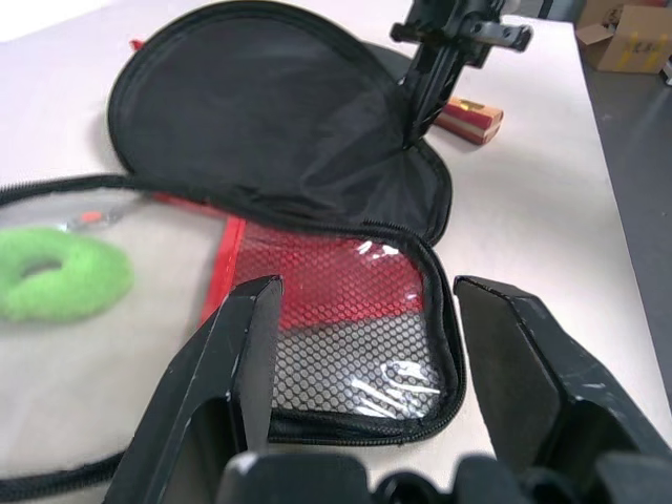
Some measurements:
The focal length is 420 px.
**Question:** If I'm looking through this camera, how far away is the spot at (191,354)?
1) 6.9 cm
2) 3.3 cm
3) 14.5 cm
**Answer:** 1

**Question:** does the spot at (357,443) sit closer to the lens than the spot at (522,380) does
1) No
2) Yes
**Answer:** 1

**Question:** Is the spot at (349,84) more distant from the camera than 17 cm?
1) Yes
2) No
**Answer:** 1

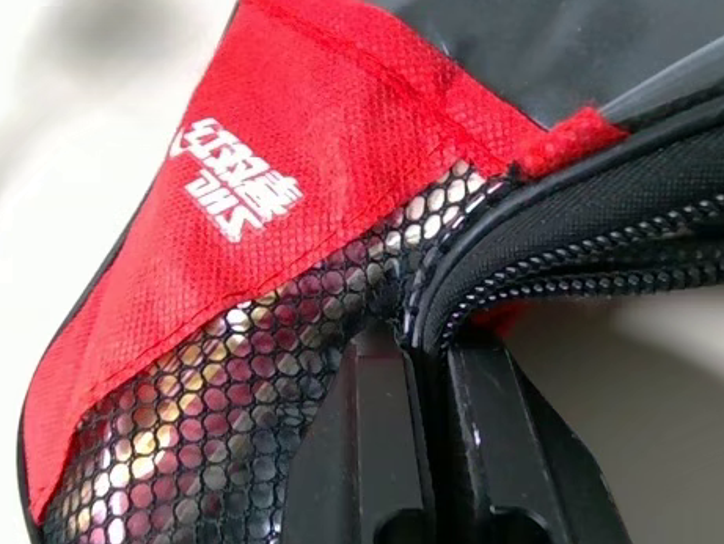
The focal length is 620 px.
**Question:** If I'm looking through this camera, how far away is the spot at (390,268)?
1) 9.7 cm
2) 14.2 cm
**Answer:** 1

**Question:** does the spot at (233,44) sit closer to the lens than the spot at (297,502) does
1) No
2) Yes
**Answer:** 1

**Question:** Is the spot at (566,485) more distant from the camera than 20 cm?
1) Yes
2) No
**Answer:** 2

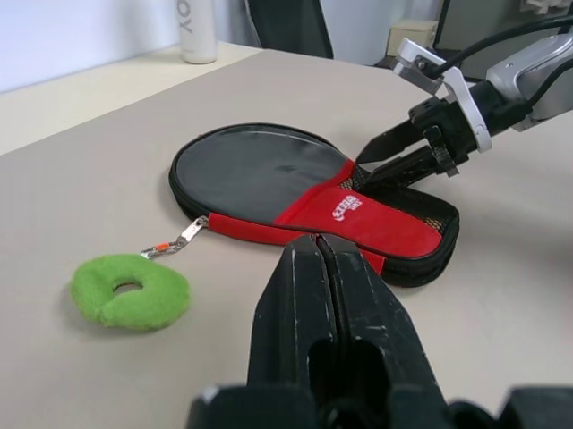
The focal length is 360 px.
**Question:** If I'm looking through this camera, how far away is the spot at (255,222)?
1) 28.5 cm
2) 47.5 cm
**Answer:** 1

**Question:** does the spot at (210,161) sit closer to the lens than the spot at (469,330) does
1) No
2) Yes
**Answer:** 1

**Question:** Is the spot at (500,335) more distant from the camera than 18 cm?
1) No
2) Yes
**Answer:** 2

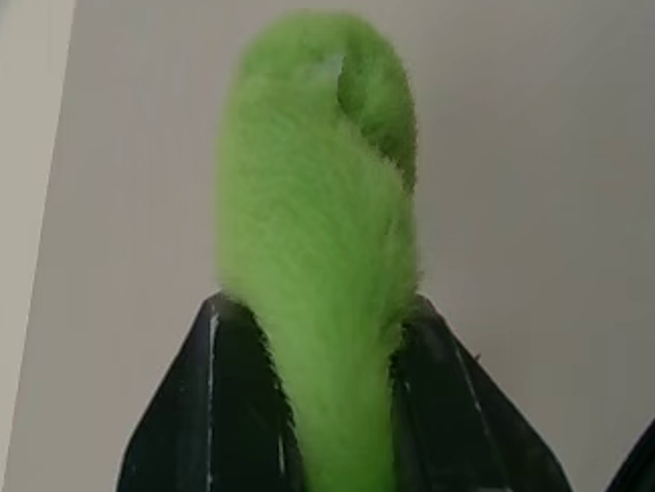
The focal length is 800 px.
**Question:** If I'm looking through this camera, how far away is the spot at (364,189)?
1) 7.7 cm
2) 5.3 cm
**Answer:** 1

**Question:** Is the spot at (350,436) more distant from the camera than 4 cm?
1) Yes
2) No
**Answer:** 1

